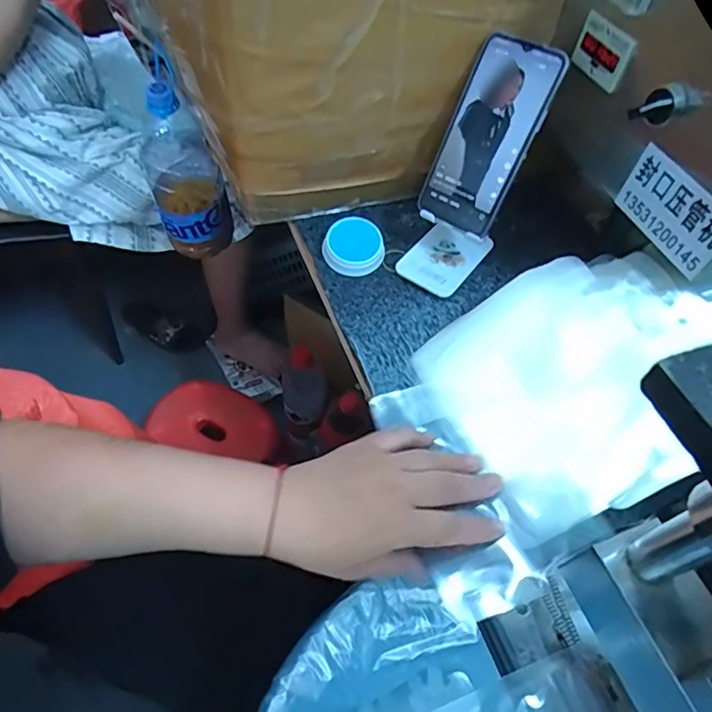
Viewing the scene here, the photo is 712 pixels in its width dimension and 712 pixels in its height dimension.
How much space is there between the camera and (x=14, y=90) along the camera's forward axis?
0.785 m

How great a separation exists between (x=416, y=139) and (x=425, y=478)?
0.339 m

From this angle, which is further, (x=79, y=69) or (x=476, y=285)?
(x=79, y=69)

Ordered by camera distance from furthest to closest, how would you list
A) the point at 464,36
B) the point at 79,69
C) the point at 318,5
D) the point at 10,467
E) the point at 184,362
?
the point at 184,362 → the point at 79,69 → the point at 464,36 → the point at 318,5 → the point at 10,467

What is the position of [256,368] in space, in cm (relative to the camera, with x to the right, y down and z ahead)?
(-23.0, 2.8, 120.9)

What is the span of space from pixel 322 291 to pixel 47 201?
597 mm

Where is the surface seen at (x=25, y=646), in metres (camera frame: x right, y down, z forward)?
(-0.193, 0.170, 0.305)

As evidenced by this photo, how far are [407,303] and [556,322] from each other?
13.9 centimetres

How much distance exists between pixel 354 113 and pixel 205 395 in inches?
26.42

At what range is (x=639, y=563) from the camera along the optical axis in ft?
0.800

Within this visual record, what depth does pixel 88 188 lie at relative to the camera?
2.834 feet

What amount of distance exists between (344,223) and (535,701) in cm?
42.0

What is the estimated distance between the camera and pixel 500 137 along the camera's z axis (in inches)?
18.31

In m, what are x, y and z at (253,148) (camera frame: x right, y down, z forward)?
(-0.097, -0.197, 0.495)

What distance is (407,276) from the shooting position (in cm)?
52.6

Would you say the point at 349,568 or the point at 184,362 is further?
the point at 184,362

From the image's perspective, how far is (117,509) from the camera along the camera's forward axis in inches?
13.18

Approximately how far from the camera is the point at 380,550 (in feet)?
1.196

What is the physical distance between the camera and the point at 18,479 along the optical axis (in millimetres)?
337

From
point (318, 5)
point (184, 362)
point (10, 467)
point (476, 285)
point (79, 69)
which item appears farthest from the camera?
point (184, 362)

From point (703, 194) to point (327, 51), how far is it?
319 mm

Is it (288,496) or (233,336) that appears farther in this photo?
(233,336)

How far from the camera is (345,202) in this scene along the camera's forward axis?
0.573m
